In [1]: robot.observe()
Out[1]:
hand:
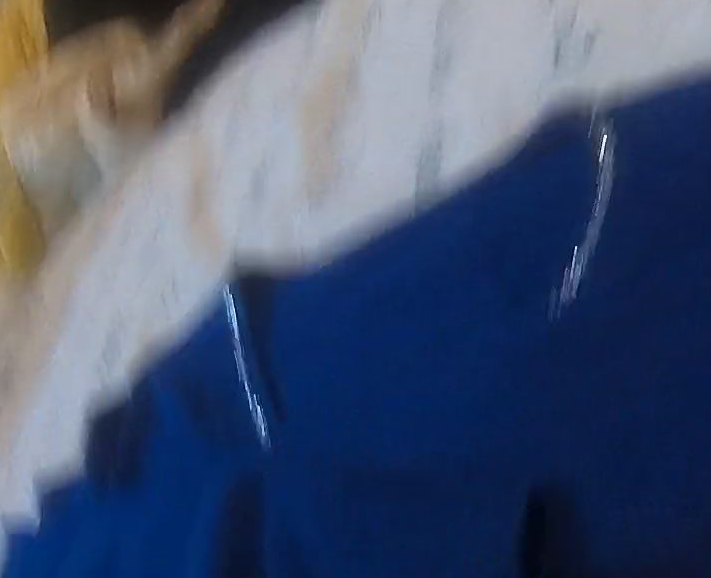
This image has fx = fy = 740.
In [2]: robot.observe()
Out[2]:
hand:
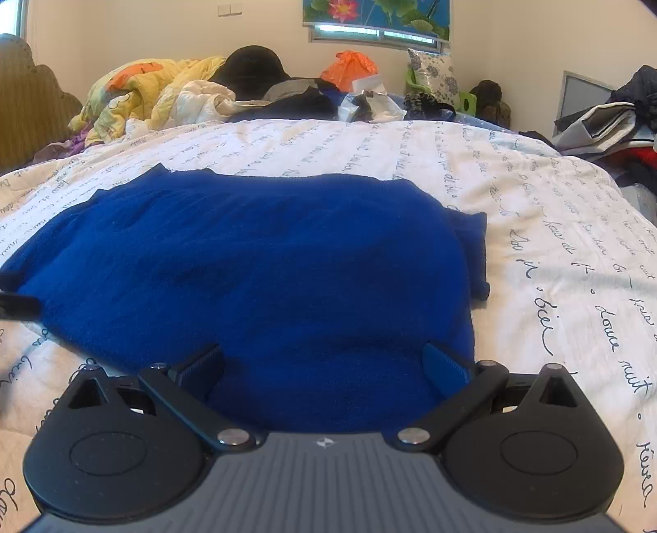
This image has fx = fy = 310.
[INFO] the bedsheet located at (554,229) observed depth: 24 cm
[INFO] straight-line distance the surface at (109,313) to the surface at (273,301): 10 cm
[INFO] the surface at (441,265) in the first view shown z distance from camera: 25 cm
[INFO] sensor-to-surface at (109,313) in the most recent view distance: 14 cm
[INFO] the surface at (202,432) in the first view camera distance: 30 cm
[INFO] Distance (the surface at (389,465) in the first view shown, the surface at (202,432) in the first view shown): 12 cm
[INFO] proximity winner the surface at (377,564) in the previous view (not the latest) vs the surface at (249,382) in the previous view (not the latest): The surface at (377,564) in the previous view (not the latest)
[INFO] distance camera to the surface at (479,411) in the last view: 7 cm
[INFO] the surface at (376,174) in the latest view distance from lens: 34 cm
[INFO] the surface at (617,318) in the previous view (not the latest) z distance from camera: 18 cm
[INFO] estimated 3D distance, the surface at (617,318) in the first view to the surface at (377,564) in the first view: 9 cm
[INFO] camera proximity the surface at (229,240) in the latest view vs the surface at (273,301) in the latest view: The surface at (273,301) in the latest view
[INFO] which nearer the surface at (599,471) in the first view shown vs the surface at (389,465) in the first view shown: The surface at (599,471) in the first view shown
